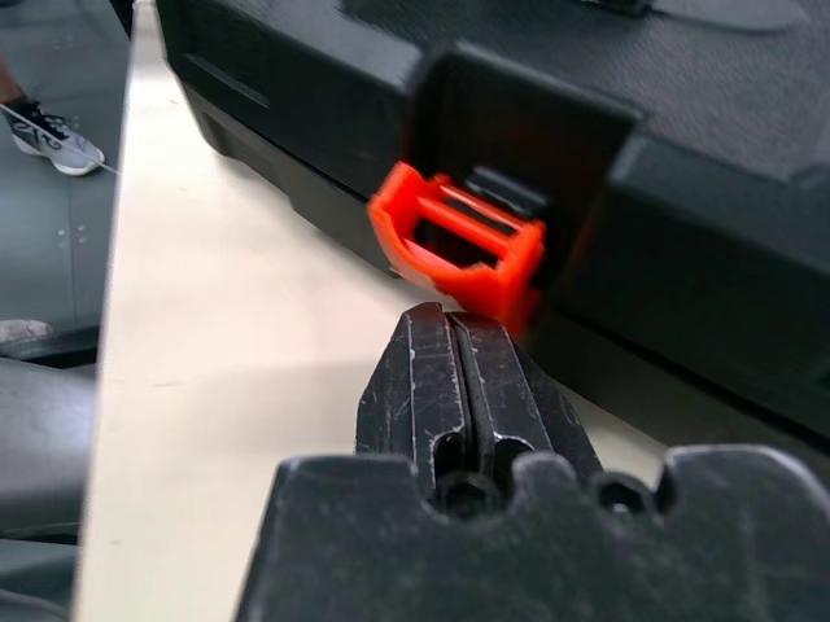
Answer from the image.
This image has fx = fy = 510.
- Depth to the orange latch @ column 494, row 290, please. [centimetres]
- Roughly 8.4 centimetres.
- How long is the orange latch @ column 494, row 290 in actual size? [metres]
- Around 0.032 metres, longest side.
